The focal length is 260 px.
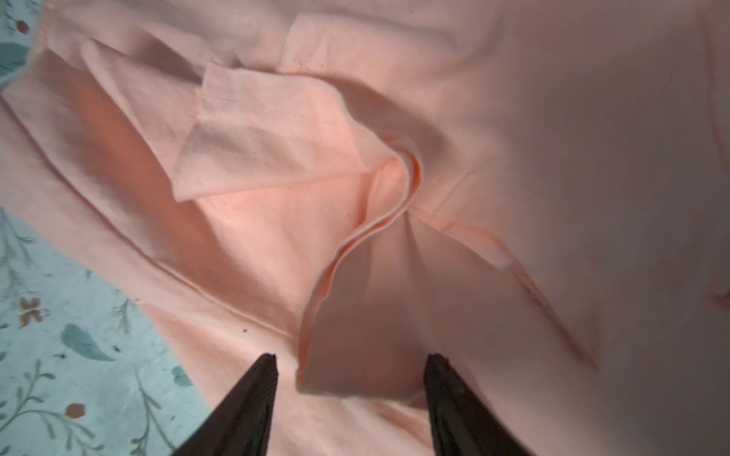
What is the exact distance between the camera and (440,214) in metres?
0.107

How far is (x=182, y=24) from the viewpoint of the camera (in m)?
0.121

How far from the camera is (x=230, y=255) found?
0.112 metres

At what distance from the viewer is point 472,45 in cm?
10.4

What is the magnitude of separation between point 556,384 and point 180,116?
18.6 centimetres

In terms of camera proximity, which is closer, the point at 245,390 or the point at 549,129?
the point at 245,390

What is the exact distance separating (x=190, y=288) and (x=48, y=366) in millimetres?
109

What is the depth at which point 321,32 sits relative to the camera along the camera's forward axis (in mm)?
102

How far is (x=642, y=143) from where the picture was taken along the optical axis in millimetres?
100

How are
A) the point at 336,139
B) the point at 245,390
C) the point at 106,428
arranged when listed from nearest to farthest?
the point at 245,390 → the point at 336,139 → the point at 106,428

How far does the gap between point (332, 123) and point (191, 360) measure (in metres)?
0.117

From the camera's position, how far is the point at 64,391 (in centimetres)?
13.2

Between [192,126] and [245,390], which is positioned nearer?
[245,390]

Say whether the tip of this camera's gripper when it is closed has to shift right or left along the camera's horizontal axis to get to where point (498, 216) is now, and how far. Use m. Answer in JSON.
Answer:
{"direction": "right", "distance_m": 0.060}

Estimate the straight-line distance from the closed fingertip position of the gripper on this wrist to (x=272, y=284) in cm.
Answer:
4.6

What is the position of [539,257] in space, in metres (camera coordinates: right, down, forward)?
(0.074, 0.013, 0.101)

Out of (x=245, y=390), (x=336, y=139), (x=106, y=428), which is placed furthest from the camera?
(x=106, y=428)

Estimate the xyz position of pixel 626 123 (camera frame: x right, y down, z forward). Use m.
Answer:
(0.108, -0.036, 0.101)

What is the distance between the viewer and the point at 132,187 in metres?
0.104

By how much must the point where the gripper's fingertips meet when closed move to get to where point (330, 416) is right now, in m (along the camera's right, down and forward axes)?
(-0.008, 0.028, 0.016)

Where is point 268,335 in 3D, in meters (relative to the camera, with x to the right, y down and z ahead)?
(-0.035, 0.044, 0.107)

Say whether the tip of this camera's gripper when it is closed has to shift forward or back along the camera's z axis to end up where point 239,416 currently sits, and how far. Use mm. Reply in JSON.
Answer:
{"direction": "back", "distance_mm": 31}

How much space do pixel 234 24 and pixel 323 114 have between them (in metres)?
0.069

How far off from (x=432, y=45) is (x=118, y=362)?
0.203 meters

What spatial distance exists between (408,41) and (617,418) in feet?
0.539

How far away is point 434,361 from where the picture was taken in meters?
0.089

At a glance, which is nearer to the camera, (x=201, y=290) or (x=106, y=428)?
(x=201, y=290)
